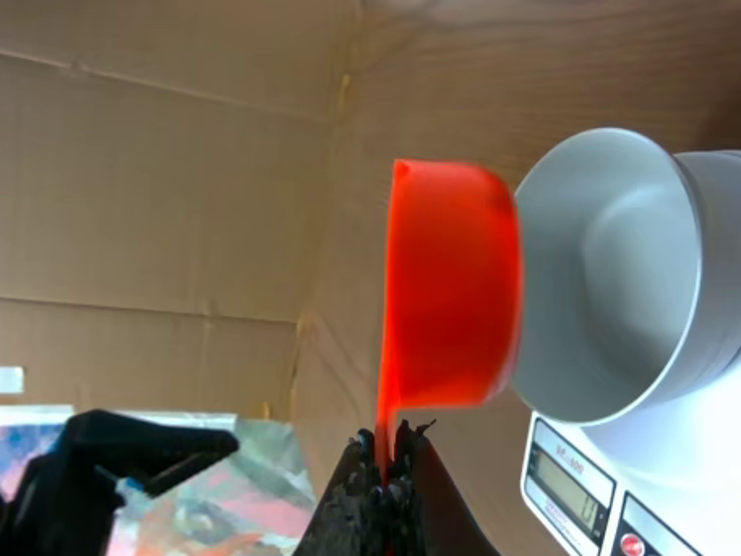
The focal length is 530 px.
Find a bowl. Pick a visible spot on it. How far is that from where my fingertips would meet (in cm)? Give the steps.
Where the fingertips would meet: at (371, 482), depth ≈ 9.5 cm
Bowl: at (639, 252), depth ≈ 23.7 cm
Ahead = object depth - fingertip depth = 23.7 - 9.5 = 14.2 cm
Right of the fingertips ≈ 12.1 cm
Down from the fingertips ≈ -5.1 cm
Distance = √(ahead² + right² + down²) = √(14.2² + 12.1² + (-5.1)²) = 19.3 cm
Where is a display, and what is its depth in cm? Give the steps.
Location: (578, 501)
Edges: (536, 462), (596, 519)
Apparent span = √((596 - 536)² + (519 - 462)²) = 83 px
Actual span ≈ 4.9 cm
Depth = focal length · actual span / apparent span = 530 · 4.9 / 83 = 31.3 cm
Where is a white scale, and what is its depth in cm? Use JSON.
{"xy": [696, 493], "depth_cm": 21.9}
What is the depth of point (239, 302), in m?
0.985
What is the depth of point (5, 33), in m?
0.768
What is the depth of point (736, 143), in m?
0.243
